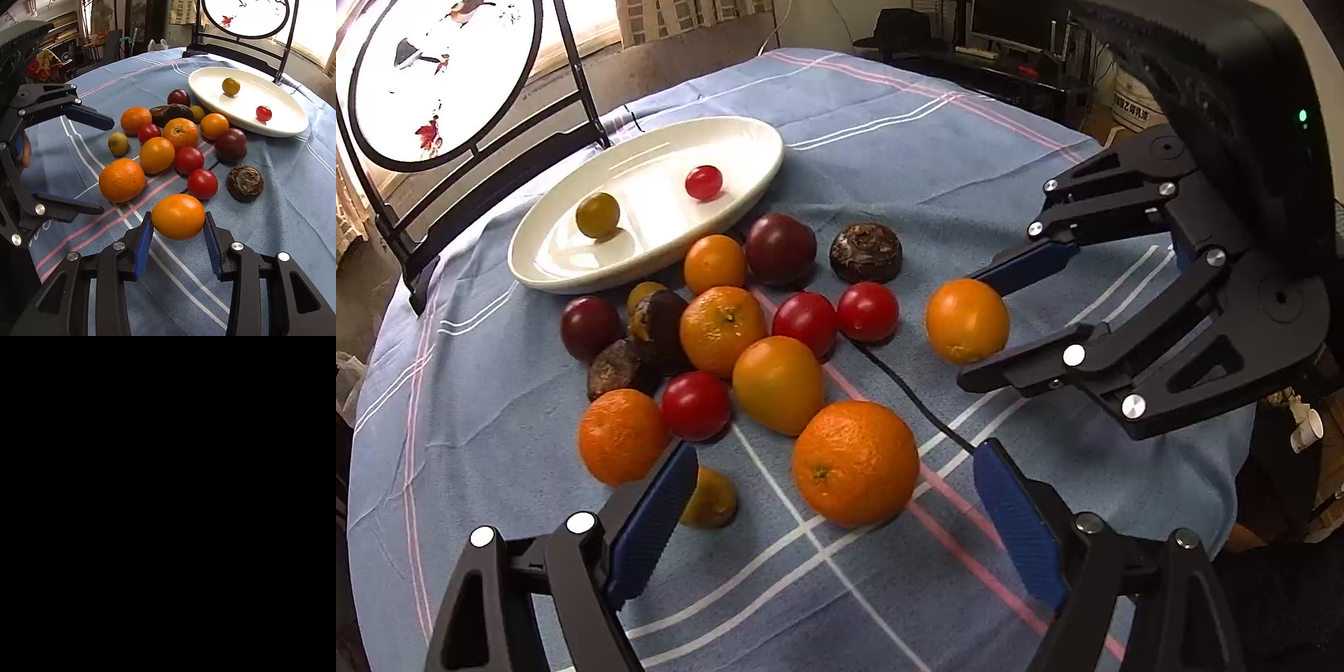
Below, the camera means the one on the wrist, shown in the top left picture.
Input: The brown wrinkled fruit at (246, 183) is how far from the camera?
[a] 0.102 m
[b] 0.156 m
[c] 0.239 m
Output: b
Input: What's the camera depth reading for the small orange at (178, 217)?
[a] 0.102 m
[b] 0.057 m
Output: a
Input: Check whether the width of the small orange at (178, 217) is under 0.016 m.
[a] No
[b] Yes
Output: a
